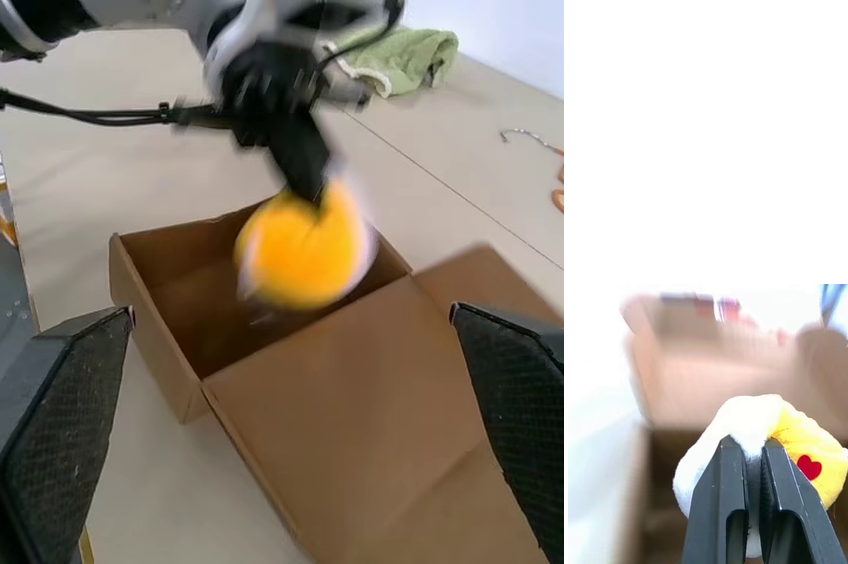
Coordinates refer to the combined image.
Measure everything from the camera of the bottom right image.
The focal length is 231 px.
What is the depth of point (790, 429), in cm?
10.6
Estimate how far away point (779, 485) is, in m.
0.06
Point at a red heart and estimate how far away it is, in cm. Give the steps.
Pixel: (809, 468)
Edges: (800, 457), (818, 475)
Span in pixels = √((818 − 800)² + (475 − 457)²) = 25 px
Physical span ≈ 1.2 cm
Distance = focal length × physical span ÷ span in pixels = 231 × 1.2 ÷ 25 = 11.1 cm
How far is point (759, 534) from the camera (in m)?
0.08
